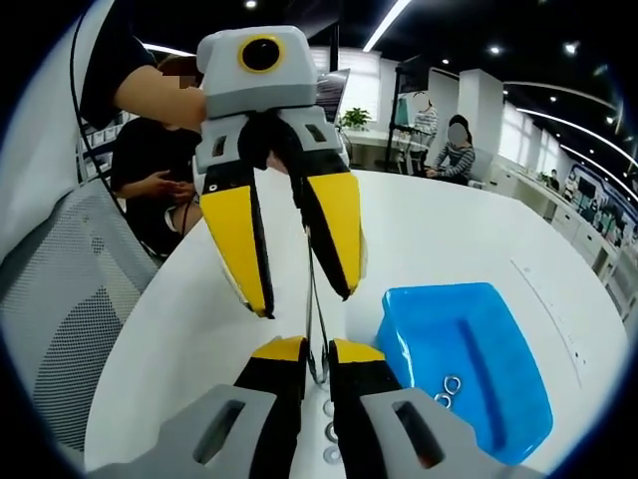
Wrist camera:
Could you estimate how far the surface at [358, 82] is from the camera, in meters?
3.187
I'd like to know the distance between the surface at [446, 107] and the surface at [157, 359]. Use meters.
5.059
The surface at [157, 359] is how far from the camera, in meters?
0.125
